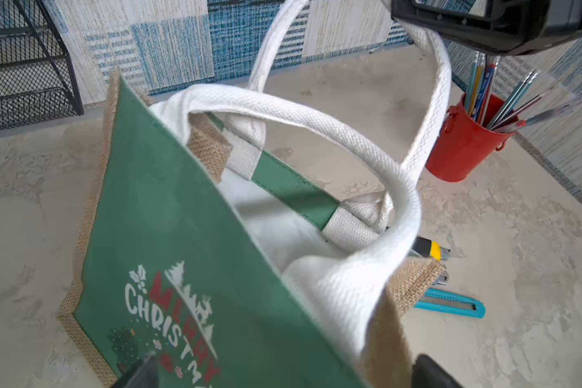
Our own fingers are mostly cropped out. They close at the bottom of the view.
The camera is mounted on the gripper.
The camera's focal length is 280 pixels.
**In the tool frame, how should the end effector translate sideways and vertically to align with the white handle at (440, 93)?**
10.5 cm to the right, then 6.9 cm up.

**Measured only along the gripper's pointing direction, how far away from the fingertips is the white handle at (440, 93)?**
14.0 cm.

